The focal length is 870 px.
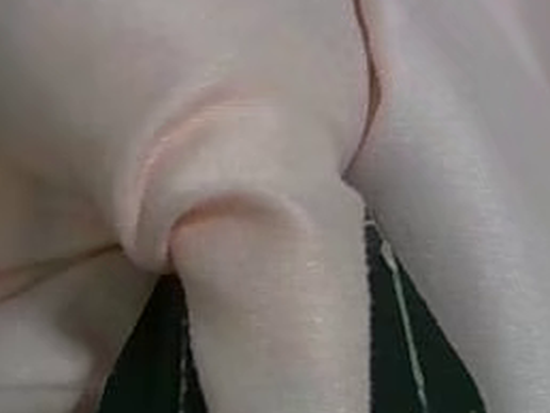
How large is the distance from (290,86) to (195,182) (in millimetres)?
20

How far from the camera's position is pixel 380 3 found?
122 millimetres

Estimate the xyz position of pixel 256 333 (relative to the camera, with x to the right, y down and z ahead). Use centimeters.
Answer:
(-0.2, 1.0, 7.2)

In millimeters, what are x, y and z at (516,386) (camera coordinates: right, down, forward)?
(24, 18, 92)

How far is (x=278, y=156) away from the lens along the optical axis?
0.079m

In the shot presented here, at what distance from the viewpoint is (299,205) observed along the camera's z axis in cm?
7.5

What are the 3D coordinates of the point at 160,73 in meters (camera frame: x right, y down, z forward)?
(-0.011, -0.013, 0.082)

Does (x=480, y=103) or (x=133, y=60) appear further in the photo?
(x=480, y=103)

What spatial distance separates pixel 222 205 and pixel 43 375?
38 millimetres

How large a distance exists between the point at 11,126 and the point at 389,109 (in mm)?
46

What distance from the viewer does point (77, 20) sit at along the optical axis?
8.9cm

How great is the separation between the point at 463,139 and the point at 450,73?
0.015 metres

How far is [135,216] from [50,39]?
0.079ft

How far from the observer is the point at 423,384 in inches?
2.95

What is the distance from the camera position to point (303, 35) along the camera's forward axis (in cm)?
10.3

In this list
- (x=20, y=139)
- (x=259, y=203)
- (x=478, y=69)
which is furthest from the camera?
(x=478, y=69)

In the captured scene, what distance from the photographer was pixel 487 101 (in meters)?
0.124

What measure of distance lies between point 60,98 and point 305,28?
33mm

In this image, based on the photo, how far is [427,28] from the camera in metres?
0.127

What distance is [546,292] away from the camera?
100 mm

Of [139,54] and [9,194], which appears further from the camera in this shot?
[9,194]

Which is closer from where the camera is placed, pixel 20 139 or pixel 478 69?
pixel 20 139

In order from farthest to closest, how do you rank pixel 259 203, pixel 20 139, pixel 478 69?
pixel 478 69, pixel 20 139, pixel 259 203
